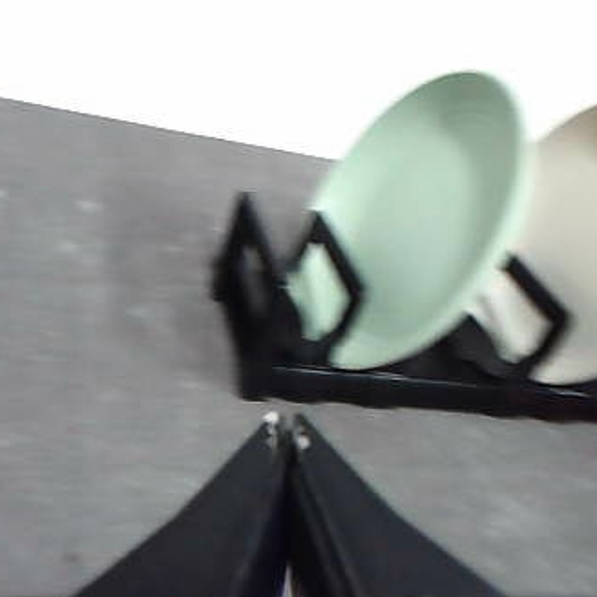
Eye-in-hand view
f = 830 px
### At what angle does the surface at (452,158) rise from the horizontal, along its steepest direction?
About 76 degrees.

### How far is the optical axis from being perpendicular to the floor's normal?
About 28 degrees.

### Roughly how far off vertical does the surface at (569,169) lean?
About 13 degrees.

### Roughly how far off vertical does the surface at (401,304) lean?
About 29 degrees.

